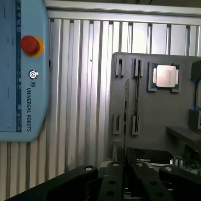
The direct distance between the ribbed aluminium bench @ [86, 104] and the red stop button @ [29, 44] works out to 148 mm.
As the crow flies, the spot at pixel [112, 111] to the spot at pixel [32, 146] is 179 mm.
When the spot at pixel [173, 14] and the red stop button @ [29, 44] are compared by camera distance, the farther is the spot at pixel [173, 14].
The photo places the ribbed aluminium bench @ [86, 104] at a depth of 340 mm.
